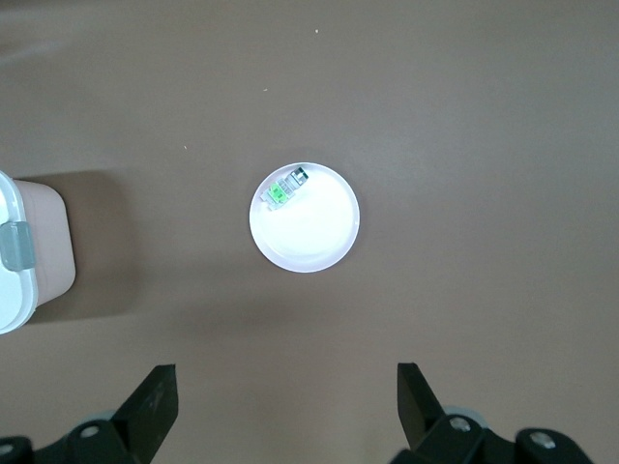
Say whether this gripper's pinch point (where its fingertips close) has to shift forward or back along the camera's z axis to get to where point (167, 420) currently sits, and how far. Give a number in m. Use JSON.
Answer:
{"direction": "back", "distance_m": 0.025}

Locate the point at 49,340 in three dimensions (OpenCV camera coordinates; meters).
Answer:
(-0.477, 0.195, 0.674)

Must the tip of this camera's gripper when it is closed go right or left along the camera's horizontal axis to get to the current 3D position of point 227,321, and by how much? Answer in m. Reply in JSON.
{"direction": "left", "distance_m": 0.139}

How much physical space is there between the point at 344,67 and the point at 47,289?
590mm

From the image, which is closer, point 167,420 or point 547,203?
point 167,420

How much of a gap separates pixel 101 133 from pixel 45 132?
0.10m

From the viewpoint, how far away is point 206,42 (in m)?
0.63

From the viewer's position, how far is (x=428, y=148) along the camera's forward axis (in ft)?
2.08

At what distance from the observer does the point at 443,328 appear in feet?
2.17

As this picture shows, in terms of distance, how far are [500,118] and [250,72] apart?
42.9 centimetres

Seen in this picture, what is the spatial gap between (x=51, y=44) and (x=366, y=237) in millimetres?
628

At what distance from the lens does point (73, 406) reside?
0.68 metres

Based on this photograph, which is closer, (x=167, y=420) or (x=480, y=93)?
(x=167, y=420)

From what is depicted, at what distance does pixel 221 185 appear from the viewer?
645 mm

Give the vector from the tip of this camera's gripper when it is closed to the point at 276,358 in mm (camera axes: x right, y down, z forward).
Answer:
(-53, 164, 506)

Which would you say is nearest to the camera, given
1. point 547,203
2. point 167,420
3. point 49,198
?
point 167,420

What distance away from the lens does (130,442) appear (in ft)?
0.37

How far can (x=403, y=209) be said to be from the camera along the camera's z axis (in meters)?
0.64

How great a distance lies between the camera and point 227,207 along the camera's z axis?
2.127 ft

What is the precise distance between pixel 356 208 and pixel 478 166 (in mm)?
221

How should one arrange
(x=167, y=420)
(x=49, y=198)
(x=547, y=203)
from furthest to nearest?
(x=547, y=203) → (x=49, y=198) → (x=167, y=420)

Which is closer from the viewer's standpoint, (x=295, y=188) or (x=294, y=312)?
(x=295, y=188)

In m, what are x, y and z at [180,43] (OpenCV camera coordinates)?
(-0.222, -0.322, 0.627)

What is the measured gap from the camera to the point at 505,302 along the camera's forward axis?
2.148 ft

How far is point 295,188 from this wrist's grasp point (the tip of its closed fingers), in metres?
0.47

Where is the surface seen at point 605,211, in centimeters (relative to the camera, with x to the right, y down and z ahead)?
(50.7, -3.9, 63.9)

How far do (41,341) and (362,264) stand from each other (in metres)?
0.60
